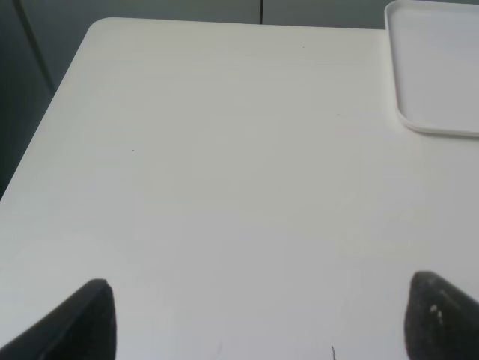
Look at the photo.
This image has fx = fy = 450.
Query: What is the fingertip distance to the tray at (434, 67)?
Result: 0.431 m.
